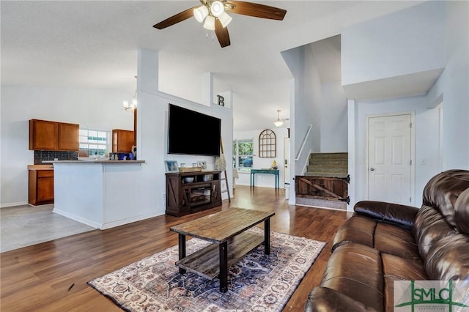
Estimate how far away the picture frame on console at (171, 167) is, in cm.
441.4
